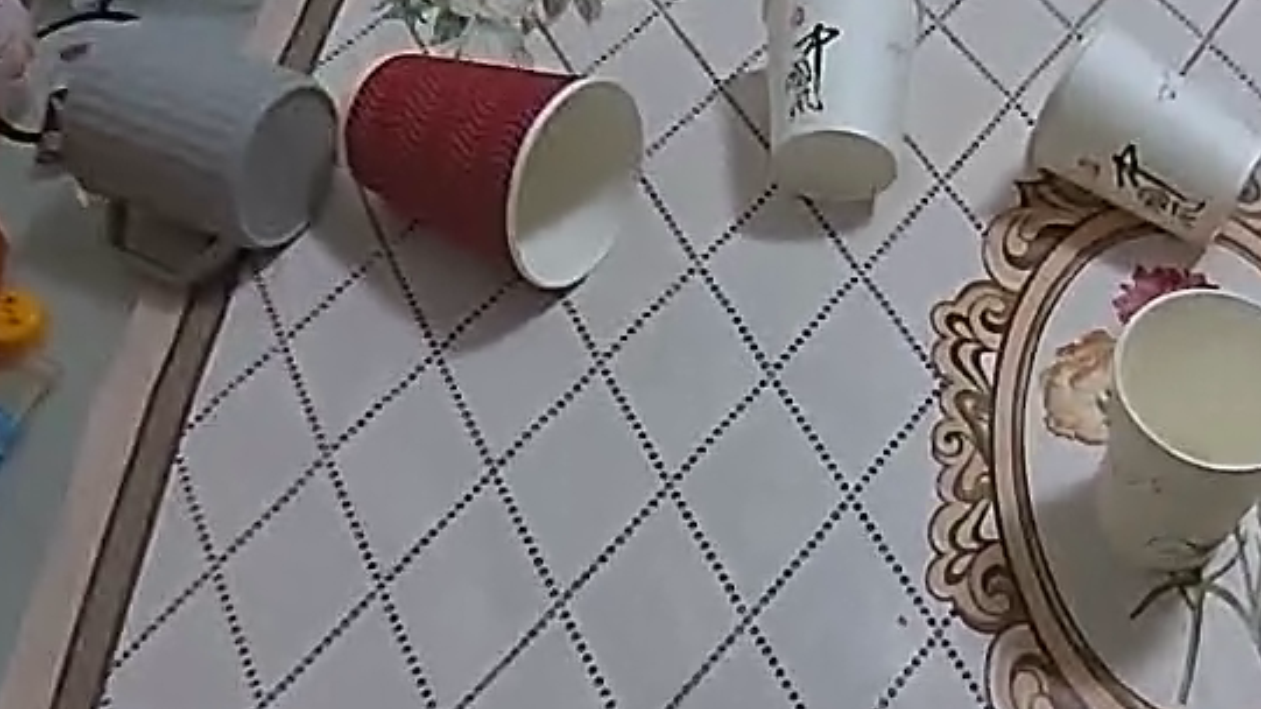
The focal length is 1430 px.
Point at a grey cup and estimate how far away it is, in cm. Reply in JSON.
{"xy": [206, 152], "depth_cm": 56.5}
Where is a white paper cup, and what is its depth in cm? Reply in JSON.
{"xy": [1124, 131], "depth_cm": 55.6}
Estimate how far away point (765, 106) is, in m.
0.651
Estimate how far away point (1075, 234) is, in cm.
59.3
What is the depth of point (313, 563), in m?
0.526
